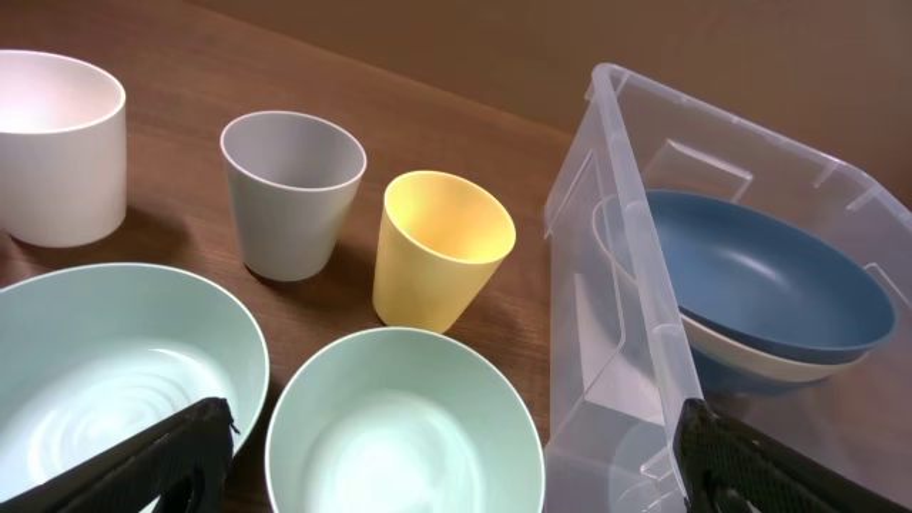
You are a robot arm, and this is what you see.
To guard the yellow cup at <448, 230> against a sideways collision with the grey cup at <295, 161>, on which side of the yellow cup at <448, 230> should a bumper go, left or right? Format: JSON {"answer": "left"}
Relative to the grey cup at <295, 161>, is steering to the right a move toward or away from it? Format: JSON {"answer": "away from"}
